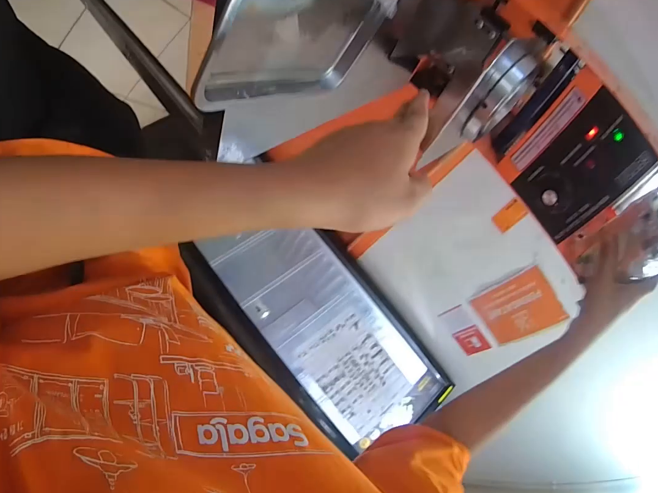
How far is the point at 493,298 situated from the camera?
43.08 inches

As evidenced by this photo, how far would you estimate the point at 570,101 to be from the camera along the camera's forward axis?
36.2 cm

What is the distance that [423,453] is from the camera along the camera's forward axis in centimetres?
33.8

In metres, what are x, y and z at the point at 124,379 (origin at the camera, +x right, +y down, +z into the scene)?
(-0.120, 0.085, 0.196)

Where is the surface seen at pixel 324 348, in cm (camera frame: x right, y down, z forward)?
(-0.6, 36.0, 129.8)

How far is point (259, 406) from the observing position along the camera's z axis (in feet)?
0.76

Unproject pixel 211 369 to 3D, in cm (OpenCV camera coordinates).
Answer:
(-7.5, 8.4, 23.3)

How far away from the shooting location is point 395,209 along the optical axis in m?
0.24

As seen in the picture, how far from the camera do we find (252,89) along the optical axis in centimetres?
31.6

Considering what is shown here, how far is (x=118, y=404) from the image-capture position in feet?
0.61

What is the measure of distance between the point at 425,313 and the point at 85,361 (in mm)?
1267

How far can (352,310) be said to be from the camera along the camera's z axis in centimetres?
144.0

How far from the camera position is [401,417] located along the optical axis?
1.26 meters

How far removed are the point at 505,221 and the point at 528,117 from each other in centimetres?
51.5

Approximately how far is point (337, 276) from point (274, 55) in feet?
4.03
